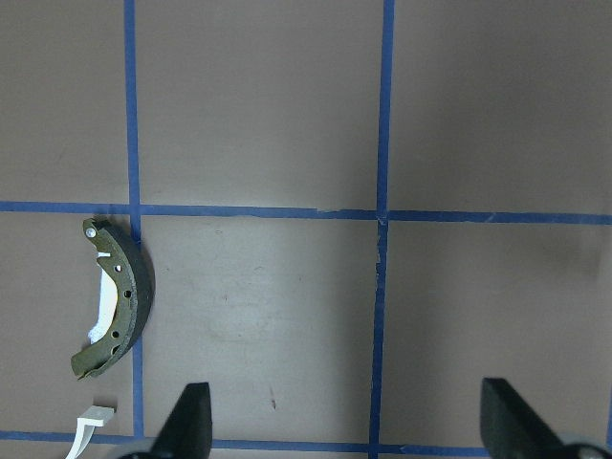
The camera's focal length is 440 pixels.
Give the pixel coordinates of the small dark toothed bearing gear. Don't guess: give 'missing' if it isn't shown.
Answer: missing
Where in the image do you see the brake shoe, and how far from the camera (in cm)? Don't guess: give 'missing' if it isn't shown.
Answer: (125,306), 41.7 centimeters
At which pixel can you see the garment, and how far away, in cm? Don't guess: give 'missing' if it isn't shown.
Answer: missing
